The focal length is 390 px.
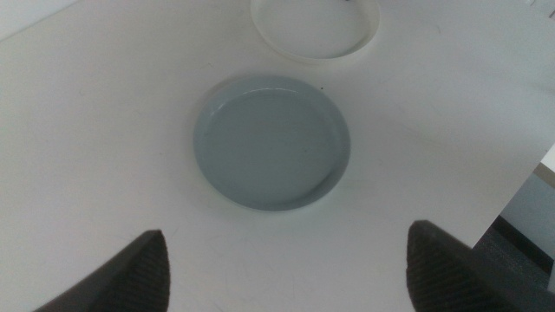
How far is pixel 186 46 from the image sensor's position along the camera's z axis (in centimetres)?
57.4

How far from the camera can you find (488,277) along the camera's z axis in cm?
8.3

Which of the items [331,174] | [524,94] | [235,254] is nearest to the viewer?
[235,254]

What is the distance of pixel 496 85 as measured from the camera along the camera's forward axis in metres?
0.566

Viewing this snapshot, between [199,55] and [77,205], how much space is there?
26.2cm

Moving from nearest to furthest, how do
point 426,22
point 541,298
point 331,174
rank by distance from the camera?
point 541,298, point 331,174, point 426,22

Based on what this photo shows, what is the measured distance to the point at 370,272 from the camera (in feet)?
1.386

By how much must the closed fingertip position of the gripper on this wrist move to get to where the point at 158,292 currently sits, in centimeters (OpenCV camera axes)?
(-3.7, 0.7, -1.0)

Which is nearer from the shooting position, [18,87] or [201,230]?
[201,230]

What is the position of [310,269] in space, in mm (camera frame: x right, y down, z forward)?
(36, 121, 421)

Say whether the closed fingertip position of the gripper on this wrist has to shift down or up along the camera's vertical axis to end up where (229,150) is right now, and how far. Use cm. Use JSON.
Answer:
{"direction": "up", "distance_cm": 3.8}

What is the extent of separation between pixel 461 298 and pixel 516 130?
522 millimetres

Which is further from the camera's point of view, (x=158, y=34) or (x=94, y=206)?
(x=158, y=34)

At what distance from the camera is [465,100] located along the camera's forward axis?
550 mm

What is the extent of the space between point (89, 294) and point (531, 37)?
72.8 cm

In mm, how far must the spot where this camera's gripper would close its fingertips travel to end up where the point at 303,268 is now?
315

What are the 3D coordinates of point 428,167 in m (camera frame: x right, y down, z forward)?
(0.189, 0.014, 0.491)

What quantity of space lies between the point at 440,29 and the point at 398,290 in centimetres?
41.9

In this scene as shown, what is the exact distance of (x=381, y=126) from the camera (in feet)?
1.711

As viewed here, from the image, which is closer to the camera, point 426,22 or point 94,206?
point 94,206

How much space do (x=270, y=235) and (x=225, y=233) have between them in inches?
1.96

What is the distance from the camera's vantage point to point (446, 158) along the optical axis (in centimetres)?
50.0

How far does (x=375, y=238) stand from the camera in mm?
441

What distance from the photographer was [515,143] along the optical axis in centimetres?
51.5

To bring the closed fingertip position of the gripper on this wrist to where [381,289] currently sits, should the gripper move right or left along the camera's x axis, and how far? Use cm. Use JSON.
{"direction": "right", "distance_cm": 10.5}

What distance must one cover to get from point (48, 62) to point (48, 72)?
1.7 centimetres

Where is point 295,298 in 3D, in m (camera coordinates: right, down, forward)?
(0.019, 0.147, 0.405)
